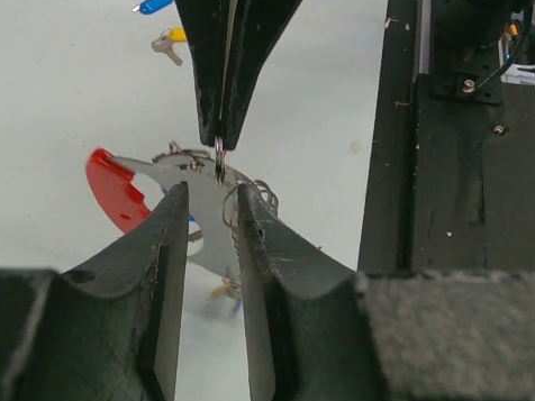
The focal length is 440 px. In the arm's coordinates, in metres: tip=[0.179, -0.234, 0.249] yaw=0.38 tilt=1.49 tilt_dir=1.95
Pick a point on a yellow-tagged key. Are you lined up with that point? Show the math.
Yellow-tagged key: pixel (174, 37)
Spot straight below the gripper: (236, 338)
Error right in the image ≈ -0.064 m
Error up in the image ≈ 0.342 m
Image right, in the arm's axes = (cos(yaw), sin(yaw)) = (cos(0.38), sin(0.38)) = (0.929, 0.371)
Image up, in the arm's axes = (-sin(yaw), cos(yaw)) = (-0.371, 0.929)
Move = error right * image right + error up * image up = -0.064 * (0.929, 0.371) + 0.342 * (-0.371, 0.929) = (-0.186, 0.294) m
New position = tip + move = (0.179, -0.234) + (-0.186, 0.294) = (-0.007, 0.060) m
Length of the move = sqrt((-0.186)^2 + 0.294^2) = 0.348 m
Lined up (within 0.02 m)? 0.348 >= 0.02, so no
